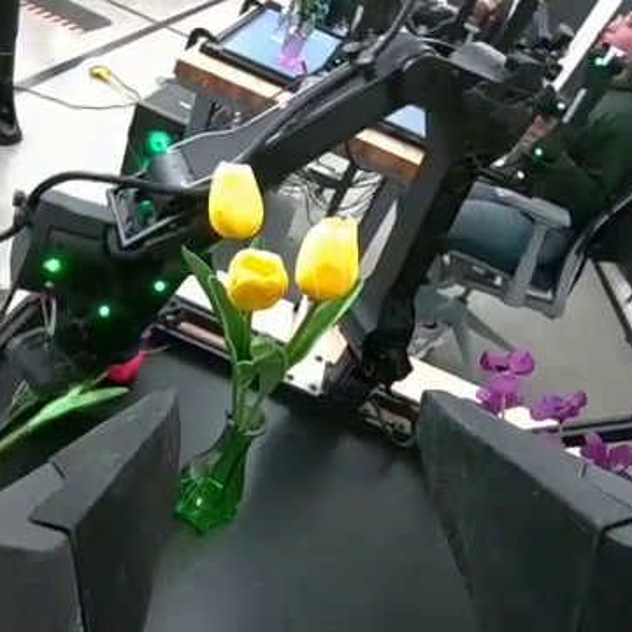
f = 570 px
Prompt: In your own frame, how far and which ways do you need to move to touch the green vase?
Response: 0.05 meters left; 0.27 meters down; 0.32 meters forward.

Prompt: Could you work out how far sideways the hand needs to shift to line up with the long leaf at column 330, row 309?
Response: 0.03 meters right.

Prompt: camera to the long leaf at column 330, row 309 distance pls
Response: 0.32 meters.

